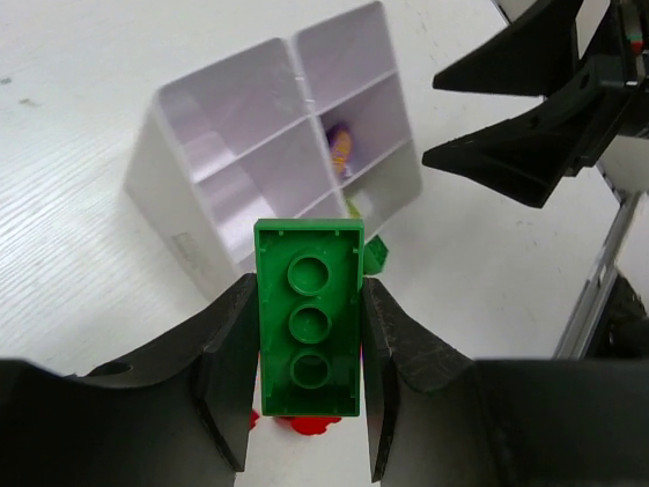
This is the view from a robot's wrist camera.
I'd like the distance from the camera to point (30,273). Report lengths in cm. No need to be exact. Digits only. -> 30
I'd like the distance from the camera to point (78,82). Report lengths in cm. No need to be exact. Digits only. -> 33
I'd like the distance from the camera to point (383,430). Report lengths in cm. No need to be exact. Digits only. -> 9
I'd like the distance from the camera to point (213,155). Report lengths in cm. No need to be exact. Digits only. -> 38
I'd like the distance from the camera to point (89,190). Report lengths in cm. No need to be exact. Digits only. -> 33
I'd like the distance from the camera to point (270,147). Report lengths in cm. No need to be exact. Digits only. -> 34
